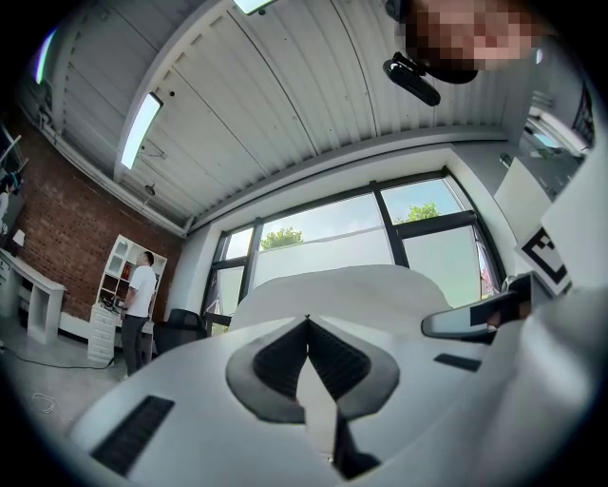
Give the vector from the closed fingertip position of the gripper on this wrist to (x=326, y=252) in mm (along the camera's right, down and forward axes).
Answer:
(211, 37, 1334)

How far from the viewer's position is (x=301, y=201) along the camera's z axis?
1806 mm

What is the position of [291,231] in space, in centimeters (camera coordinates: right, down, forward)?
(-17.3, -15.3, 180.2)

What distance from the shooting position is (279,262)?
5.435ft

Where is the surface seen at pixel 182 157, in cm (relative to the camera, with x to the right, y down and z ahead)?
(-161.3, -114.3, 138.0)

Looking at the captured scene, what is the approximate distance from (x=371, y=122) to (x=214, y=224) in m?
2.687

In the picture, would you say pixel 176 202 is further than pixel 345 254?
Yes

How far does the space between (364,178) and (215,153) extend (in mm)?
1802

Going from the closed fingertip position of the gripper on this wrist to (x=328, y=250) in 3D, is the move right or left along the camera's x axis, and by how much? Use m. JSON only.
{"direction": "right", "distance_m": 0.231}

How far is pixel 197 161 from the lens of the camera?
4.830ft

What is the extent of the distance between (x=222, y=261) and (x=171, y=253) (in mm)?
1351

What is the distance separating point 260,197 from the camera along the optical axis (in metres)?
1.851

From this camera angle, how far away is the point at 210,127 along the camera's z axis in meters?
1.135

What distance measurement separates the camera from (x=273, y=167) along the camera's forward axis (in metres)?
1.670

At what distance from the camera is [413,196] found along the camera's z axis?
1.268 meters

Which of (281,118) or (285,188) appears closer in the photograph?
(281,118)

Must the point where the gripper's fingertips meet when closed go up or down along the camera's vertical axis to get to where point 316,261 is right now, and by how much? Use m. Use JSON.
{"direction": "down", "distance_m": 0.125}

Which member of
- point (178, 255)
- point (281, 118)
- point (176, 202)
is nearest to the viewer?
point (281, 118)

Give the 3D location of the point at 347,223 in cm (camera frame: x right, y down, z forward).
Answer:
(45.6, -22.2, 149.5)

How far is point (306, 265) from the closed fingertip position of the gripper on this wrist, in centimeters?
138.2

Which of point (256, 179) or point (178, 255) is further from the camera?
point (178, 255)

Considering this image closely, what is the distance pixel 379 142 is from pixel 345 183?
1.899 ft

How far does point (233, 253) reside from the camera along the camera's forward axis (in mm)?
2215

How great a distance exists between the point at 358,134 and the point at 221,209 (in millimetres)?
2165

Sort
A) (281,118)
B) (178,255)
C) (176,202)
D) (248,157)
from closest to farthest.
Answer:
1. (281,118)
2. (248,157)
3. (176,202)
4. (178,255)

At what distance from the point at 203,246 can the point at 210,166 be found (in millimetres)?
1243

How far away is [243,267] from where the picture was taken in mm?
1938
